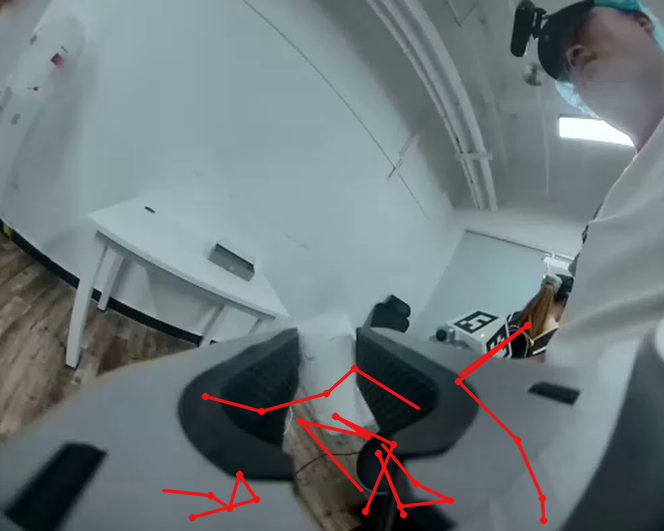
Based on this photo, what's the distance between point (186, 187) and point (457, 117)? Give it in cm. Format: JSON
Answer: {"estimate_cm": 202.1}
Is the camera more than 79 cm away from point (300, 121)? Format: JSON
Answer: {"estimate": true}
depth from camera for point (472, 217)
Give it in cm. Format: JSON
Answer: {"estimate_cm": 218.1}
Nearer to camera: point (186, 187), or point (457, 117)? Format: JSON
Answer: {"estimate": "point (186, 187)"}
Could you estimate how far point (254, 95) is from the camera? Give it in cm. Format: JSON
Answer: {"estimate_cm": 85.2}
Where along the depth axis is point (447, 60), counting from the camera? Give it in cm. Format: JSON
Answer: {"estimate_cm": 82.1}
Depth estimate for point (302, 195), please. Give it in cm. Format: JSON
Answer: {"estimate_cm": 127.1}
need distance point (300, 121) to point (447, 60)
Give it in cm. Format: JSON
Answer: {"estimate_cm": 108.3}
